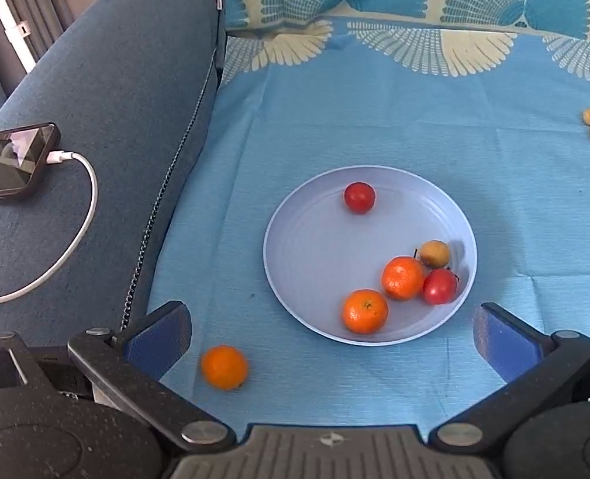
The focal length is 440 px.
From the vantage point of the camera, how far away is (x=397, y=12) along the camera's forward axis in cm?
59.9

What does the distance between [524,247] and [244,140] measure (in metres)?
0.337

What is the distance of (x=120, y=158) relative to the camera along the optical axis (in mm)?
368

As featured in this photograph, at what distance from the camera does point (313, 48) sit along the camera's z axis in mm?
613

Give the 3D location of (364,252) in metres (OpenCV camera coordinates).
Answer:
(0.066, 0.012, 0.409)

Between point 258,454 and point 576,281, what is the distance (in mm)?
414

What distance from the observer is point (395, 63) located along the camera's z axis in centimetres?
57.1

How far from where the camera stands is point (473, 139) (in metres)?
0.484

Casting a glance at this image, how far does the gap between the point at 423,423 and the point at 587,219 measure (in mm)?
288

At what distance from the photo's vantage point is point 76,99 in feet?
1.182

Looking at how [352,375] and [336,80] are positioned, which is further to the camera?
[336,80]

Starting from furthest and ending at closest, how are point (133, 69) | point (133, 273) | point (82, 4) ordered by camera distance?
point (82, 4) > point (133, 69) > point (133, 273)

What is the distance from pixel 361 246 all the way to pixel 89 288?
248mm

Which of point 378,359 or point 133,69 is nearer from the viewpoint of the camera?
point 378,359

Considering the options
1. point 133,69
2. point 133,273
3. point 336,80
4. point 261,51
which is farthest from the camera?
point 261,51

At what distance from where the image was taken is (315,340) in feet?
1.206

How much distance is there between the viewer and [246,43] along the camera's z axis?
62.3 centimetres

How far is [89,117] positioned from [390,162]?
32.1 centimetres

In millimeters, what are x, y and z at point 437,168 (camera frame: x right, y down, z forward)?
(159, -79, 465)

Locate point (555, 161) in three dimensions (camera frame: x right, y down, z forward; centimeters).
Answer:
(31.3, -9.0, 45.1)

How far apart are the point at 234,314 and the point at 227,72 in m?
0.398

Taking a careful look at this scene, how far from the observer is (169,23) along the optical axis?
0.477 metres

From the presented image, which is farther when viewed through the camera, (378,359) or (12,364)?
(378,359)
